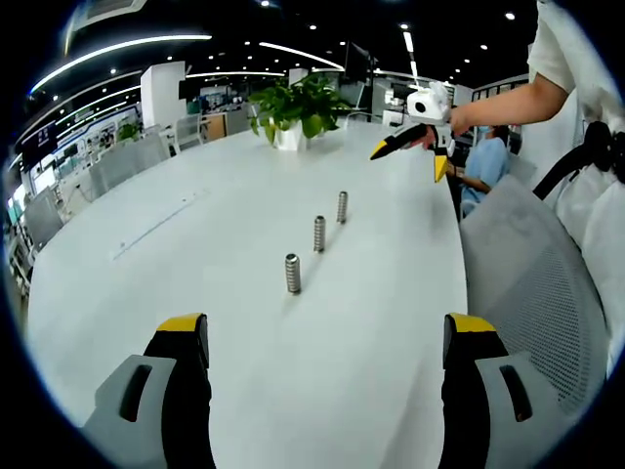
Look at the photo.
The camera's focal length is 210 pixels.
**Question:** How far does the spring @ <294, 275> lie from the point of view of this shot?
**Answer:** The z-distance from the camera to the spring @ <294, 275> is 22.5 centimeters.

**Question:** In terms of distance from the camera, does pixel <302, 268> exceed pixel <220, 295>? (Y/N)
**Answer:** Y

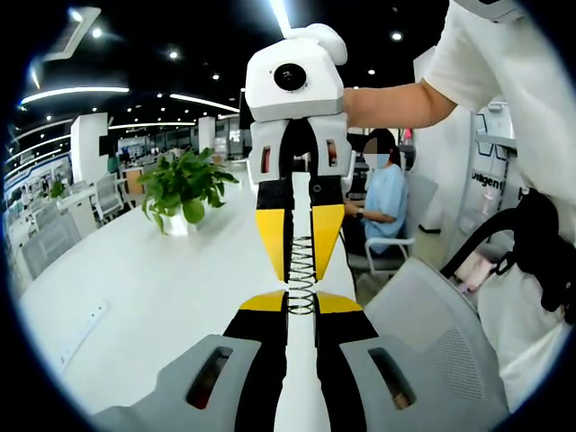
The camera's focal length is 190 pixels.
**Question:** How far does the potted plant @ <184, 184> lie from the point of view of this shot?
**Answer:** The z-distance from the camera to the potted plant @ <184, 184> is 51.1 centimeters.

**Question:** In terms of distance from the camera, does the spring @ <301, 270> exceed pixel <426, 280>? (Y/N)
**Answer:** N

